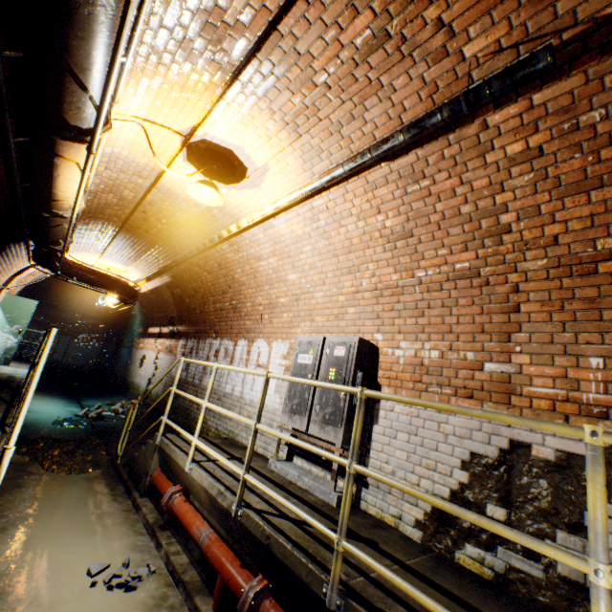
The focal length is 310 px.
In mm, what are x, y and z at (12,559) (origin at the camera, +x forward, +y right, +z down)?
(2984, -2858, 2476)

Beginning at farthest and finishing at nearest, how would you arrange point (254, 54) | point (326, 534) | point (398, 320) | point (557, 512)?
point (398, 320) → point (254, 54) → point (557, 512) → point (326, 534)

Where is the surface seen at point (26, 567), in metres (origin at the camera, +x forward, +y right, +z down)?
(2.92, -2.67, 2.50)

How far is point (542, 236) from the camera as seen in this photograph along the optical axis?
2.65m

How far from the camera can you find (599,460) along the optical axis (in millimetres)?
1262

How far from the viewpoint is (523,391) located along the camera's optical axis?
2672 mm

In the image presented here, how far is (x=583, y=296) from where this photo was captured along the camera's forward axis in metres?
2.49

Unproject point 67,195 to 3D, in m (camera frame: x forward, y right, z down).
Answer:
(3.34, -2.60, -1.21)

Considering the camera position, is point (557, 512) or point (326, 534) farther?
point (557, 512)

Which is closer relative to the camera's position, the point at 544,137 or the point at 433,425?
the point at 544,137

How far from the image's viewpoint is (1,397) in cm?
516

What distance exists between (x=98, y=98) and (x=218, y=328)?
19.5 ft

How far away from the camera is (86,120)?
2.17 m

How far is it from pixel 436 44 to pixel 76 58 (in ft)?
7.96

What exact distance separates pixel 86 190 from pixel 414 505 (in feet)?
17.6

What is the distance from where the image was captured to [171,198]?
5172 mm

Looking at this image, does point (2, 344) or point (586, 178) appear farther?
point (2, 344)

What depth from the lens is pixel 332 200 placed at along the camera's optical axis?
13.0 ft

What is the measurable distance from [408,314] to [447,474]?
66.6 inches

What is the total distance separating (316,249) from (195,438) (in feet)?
10.1

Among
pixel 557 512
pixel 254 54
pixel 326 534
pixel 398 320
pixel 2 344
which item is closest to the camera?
pixel 326 534

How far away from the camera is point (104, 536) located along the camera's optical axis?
365 centimetres

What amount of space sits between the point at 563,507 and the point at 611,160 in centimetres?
258
